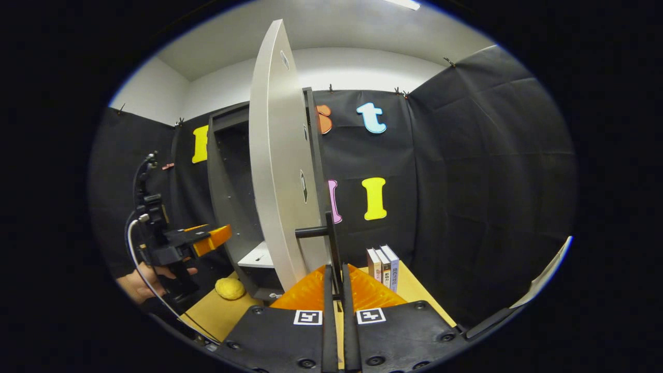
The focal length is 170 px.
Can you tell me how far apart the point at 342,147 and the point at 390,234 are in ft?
2.646

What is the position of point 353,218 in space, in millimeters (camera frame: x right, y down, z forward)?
(145, 215, 1120)

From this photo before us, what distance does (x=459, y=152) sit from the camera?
28.15 inches

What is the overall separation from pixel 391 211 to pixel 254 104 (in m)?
1.198

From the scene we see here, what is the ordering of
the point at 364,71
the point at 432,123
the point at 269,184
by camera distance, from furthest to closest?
the point at 364,71, the point at 432,123, the point at 269,184

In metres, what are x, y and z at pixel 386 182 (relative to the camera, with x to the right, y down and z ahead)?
(0.388, -0.065, 1.147)

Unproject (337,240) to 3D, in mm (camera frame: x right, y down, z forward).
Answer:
(39, 388, 1107)

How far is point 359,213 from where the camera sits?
44.33 inches

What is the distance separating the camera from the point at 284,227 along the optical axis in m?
0.101

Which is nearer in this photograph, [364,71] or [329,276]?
[329,276]

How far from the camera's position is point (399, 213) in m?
1.162

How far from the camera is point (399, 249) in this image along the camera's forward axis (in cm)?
117.0

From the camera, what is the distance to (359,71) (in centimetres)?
112.4

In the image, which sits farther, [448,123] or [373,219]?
[373,219]

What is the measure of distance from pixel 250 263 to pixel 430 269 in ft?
3.895

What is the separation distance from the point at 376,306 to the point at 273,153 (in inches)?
4.72

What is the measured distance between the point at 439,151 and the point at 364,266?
3.549 feet

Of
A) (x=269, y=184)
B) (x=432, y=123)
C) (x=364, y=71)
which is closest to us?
(x=269, y=184)

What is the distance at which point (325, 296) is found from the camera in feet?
0.273

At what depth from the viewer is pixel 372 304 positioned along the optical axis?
71 mm

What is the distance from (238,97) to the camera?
95.3 cm

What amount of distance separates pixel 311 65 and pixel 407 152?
1.195 metres

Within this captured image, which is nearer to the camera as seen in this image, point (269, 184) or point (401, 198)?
point (269, 184)
